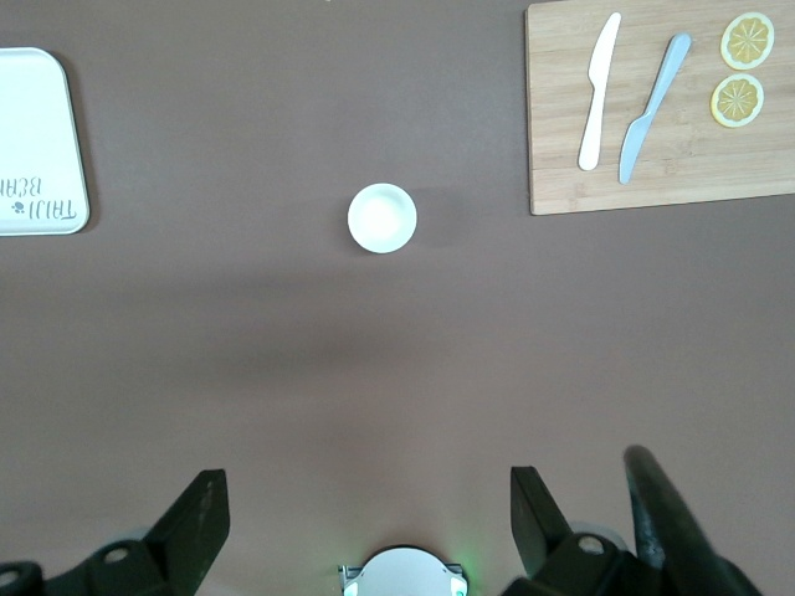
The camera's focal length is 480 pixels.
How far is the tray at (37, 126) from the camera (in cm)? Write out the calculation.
Physical span ≈ 22.1 cm
Opposite edges: (45, 51), (45, 235)
Span in pixels = 235 - 51 = 184 px
Depth = focal length · physical span / span in pixels = 480 · 22.1 / 184 = 57.7 cm
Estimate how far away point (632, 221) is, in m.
0.608
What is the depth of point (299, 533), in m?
0.722
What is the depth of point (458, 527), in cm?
71.5
